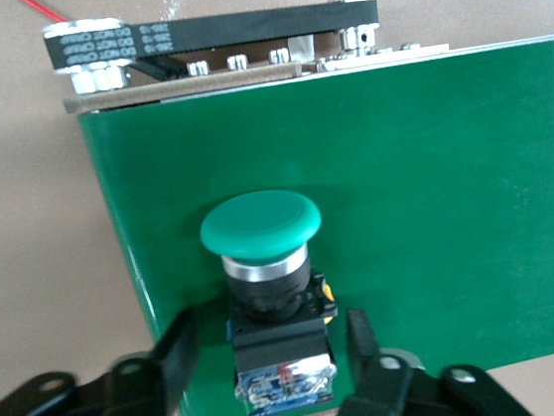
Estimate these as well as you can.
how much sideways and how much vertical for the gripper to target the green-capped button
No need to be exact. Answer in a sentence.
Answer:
Jog 2 millimeters left and 50 millimeters up.
